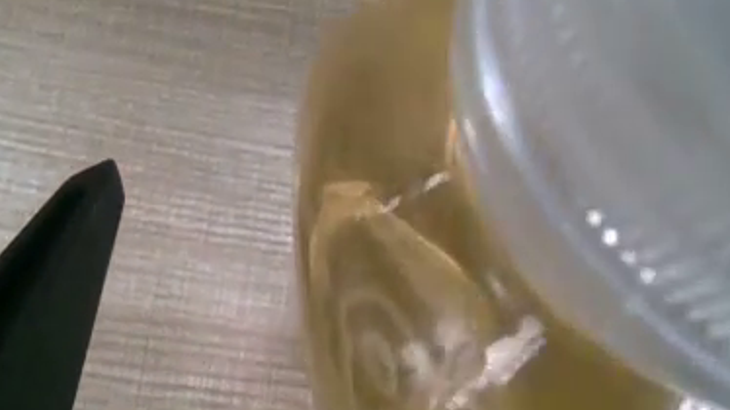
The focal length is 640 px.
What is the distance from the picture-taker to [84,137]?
201 mm

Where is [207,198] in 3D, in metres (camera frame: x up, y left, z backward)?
(0.002, 0.050, -0.200)

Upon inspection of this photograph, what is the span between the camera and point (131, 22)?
0.701ft

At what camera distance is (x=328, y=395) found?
0.19 metres

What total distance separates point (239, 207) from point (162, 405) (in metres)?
0.06

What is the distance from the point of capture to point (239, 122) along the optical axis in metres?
0.21

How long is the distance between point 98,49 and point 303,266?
101 millimetres

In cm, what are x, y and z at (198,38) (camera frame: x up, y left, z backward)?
(5.7, 5.7, -21.5)

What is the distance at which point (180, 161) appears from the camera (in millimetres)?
202

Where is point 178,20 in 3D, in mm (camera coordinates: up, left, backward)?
(64, 64, -216)

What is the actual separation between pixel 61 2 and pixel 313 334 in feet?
0.47

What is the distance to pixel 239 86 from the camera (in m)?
0.21

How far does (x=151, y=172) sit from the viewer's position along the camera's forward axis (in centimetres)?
20.0

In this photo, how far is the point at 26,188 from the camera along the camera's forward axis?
0.19 meters

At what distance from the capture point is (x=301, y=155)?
205 mm
